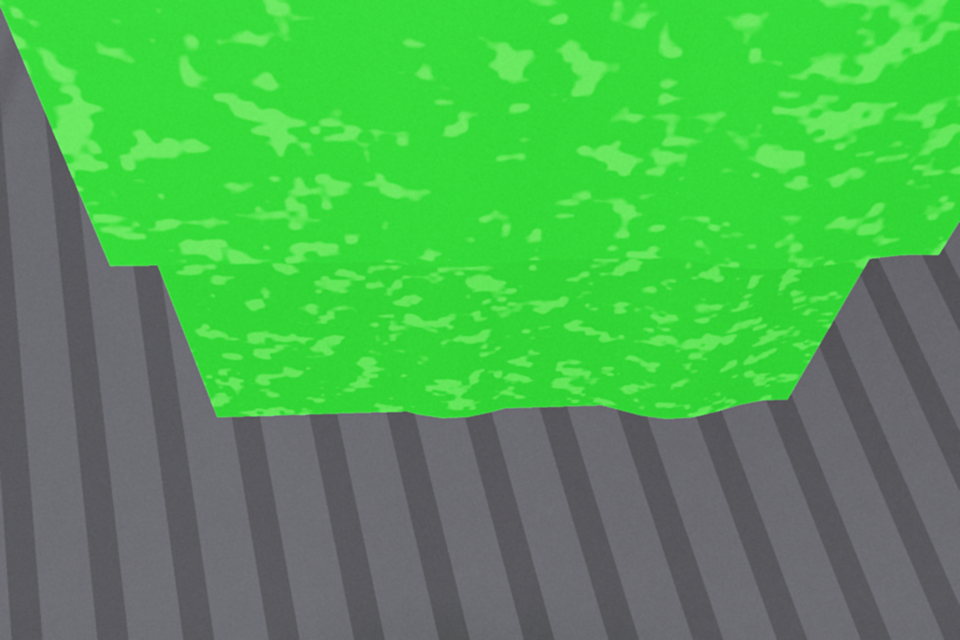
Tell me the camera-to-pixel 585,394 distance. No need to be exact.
Estimated at 35 cm.

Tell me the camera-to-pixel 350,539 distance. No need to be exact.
Estimated at 51 cm.

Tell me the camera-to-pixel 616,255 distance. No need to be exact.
Estimated at 25 cm.

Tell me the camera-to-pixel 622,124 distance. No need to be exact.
Estimated at 21 cm.

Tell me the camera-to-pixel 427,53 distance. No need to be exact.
Estimated at 19 cm.

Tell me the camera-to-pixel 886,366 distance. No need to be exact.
Estimated at 55 cm.

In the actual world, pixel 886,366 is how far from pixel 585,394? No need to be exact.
Close to 25 cm.

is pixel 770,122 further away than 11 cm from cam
yes

